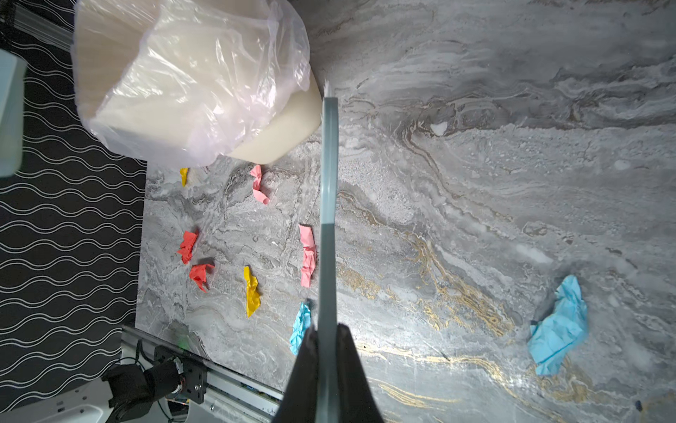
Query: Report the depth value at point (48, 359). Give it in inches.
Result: 22.8 in
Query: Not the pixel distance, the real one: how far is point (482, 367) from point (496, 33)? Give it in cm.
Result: 38.8 cm
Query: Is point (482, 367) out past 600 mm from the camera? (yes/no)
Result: no
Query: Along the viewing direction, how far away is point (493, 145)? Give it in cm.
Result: 29.4 cm
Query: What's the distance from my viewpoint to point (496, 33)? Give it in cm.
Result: 30.2 cm
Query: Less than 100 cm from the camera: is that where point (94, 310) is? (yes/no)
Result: yes
